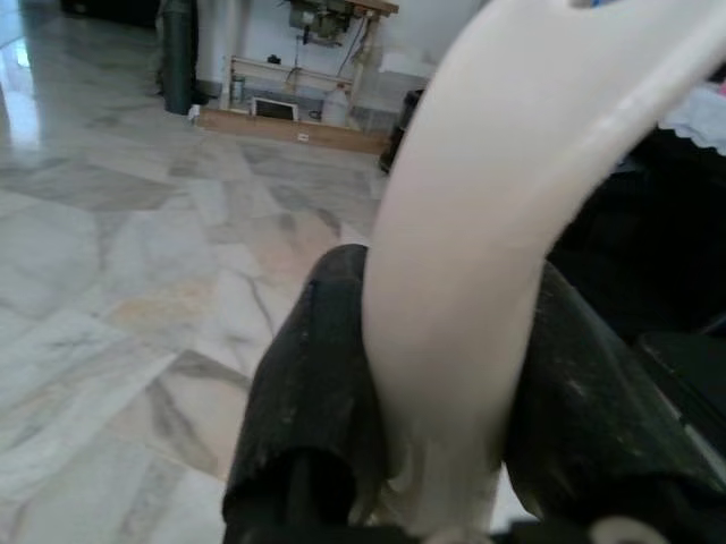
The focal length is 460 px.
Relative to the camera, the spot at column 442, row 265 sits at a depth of 82 mm.
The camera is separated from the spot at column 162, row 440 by 872 mm.
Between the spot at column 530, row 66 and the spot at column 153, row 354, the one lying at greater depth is the spot at column 153, row 354.
